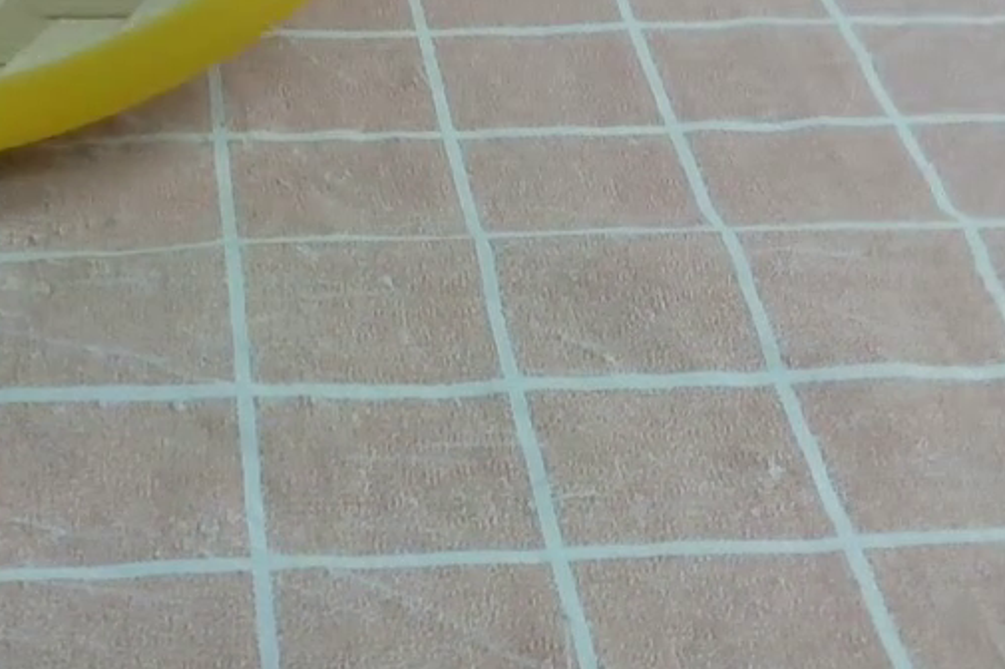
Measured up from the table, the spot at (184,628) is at 0 inches.
